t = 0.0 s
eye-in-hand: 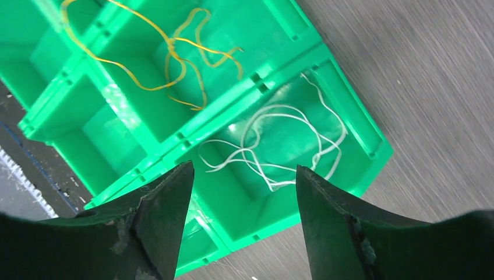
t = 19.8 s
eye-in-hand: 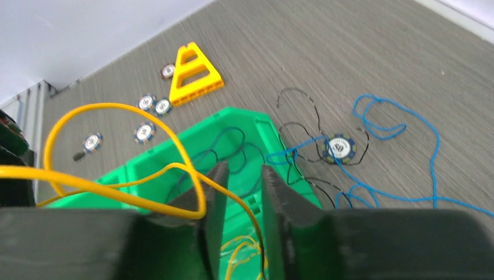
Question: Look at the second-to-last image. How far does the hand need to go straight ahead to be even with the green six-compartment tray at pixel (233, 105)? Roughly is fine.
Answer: Around 7 cm to go.

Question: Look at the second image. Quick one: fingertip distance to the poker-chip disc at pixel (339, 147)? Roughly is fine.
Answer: It's 20 cm.

